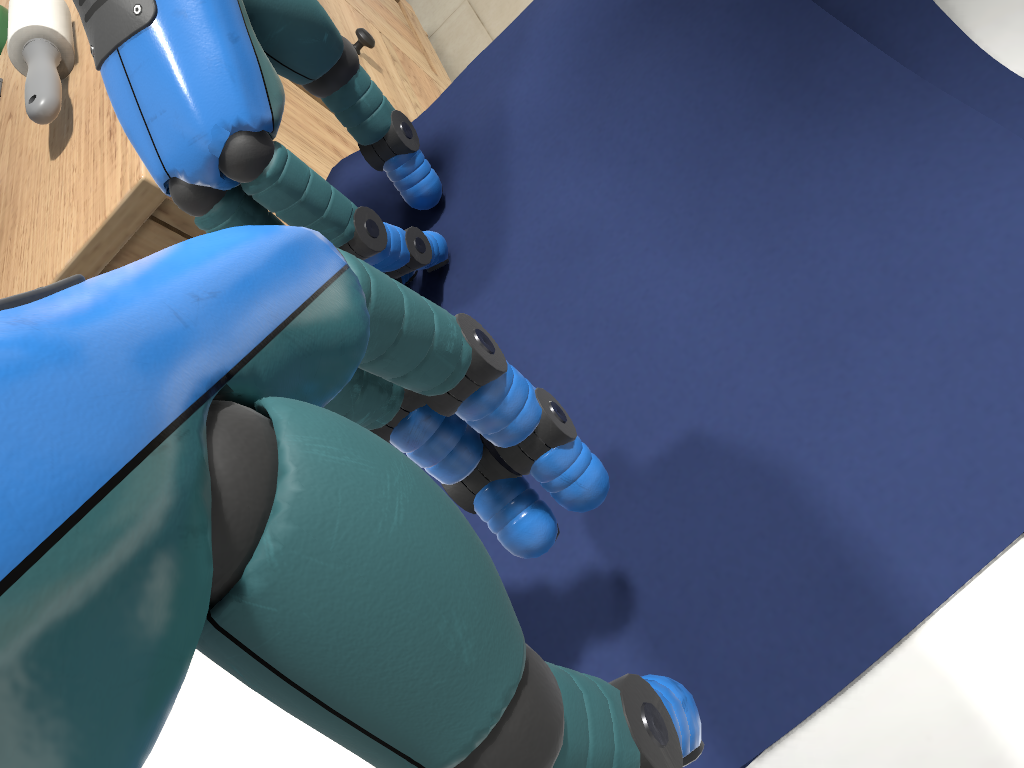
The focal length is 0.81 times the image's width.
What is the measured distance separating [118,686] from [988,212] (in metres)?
0.202

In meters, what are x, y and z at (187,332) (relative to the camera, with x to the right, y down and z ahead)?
(-0.034, -0.005, 0.088)

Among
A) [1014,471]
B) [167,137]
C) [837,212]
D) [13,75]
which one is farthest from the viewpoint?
[13,75]

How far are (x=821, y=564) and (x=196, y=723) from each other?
0.781ft

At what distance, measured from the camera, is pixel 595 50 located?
0.304 metres

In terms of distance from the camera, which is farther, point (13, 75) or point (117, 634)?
point (13, 75)

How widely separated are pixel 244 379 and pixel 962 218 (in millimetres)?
176

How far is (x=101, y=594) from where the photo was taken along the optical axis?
0.063m

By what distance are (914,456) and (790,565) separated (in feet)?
0.120

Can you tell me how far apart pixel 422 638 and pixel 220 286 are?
0.154 ft

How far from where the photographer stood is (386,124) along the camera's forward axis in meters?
0.305

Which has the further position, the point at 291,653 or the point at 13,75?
the point at 13,75

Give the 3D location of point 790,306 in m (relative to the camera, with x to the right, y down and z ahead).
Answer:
(0.072, -0.020, 0.218)

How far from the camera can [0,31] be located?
982 mm

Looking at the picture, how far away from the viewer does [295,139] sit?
0.860 metres

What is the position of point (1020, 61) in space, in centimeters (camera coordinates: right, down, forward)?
(12.4, -7.9, 20.5)

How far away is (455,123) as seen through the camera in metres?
0.343

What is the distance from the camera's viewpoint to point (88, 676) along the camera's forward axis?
6.2 centimetres

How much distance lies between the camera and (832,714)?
179 millimetres

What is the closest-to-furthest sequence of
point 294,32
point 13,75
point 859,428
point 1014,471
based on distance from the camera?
1. point 1014,471
2. point 859,428
3. point 294,32
4. point 13,75

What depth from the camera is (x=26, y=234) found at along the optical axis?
0.661 meters

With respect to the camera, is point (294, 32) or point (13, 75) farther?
point (13, 75)

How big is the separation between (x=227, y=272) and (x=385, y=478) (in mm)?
34
